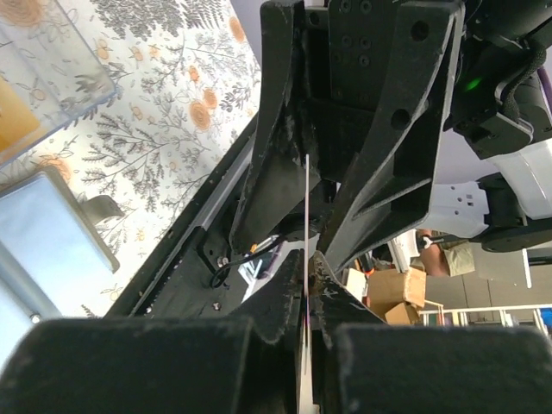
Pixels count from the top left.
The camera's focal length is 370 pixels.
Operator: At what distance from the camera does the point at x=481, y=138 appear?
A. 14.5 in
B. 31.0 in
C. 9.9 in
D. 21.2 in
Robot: C.
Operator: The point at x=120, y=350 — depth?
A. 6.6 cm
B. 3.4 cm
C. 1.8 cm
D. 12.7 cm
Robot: B.
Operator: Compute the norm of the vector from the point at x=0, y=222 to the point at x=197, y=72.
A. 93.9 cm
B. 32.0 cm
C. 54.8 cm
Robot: B.
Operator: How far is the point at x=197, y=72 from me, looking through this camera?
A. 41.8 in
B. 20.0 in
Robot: B.
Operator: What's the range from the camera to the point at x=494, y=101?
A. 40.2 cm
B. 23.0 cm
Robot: B.
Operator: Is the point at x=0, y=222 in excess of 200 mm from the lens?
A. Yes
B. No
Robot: A.
